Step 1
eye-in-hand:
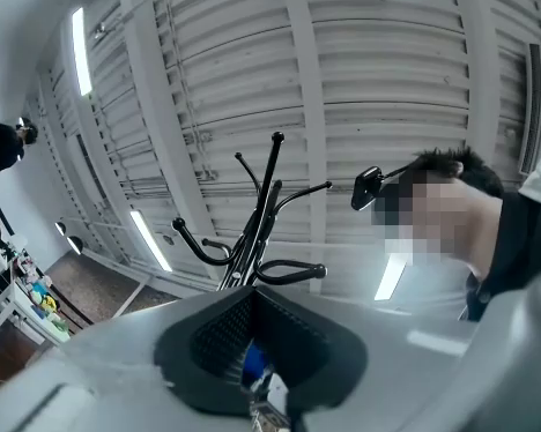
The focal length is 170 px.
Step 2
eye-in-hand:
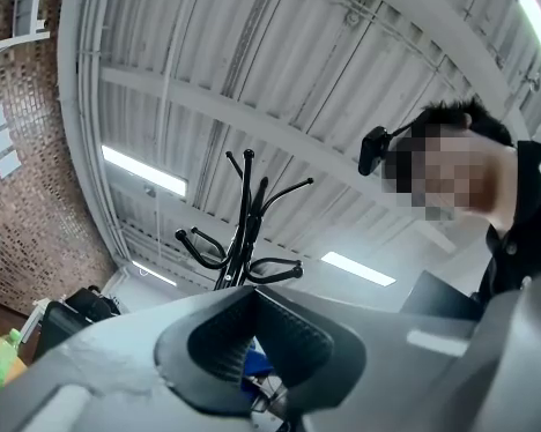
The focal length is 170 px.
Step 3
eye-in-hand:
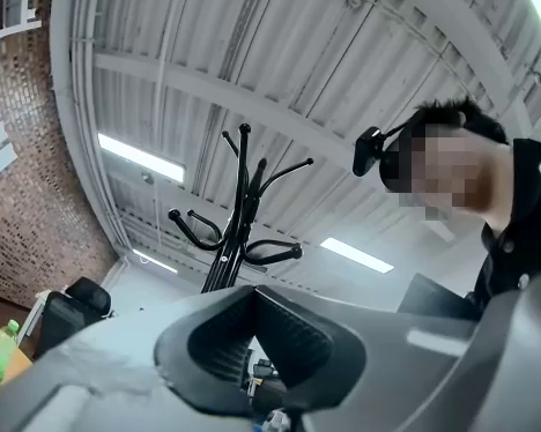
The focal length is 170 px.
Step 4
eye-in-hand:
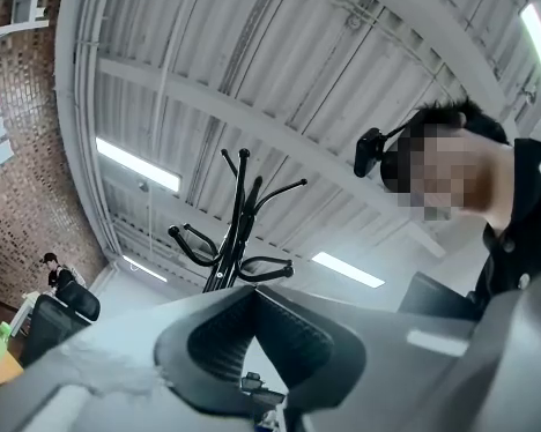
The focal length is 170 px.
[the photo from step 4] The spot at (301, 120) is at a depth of 5.1 feet.
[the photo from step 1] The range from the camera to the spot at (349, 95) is 4.2 feet.
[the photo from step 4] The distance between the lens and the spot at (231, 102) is 4.5 feet.
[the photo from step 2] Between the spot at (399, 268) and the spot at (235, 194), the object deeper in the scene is the spot at (399, 268).
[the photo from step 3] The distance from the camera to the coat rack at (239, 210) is 1.1 feet.
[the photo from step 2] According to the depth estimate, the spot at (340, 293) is 12.0 feet from the camera.
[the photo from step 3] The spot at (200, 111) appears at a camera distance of 5.3 feet.
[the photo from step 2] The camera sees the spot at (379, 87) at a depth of 4.0 feet.
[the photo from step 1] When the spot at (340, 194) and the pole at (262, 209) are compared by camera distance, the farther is the spot at (340, 194).
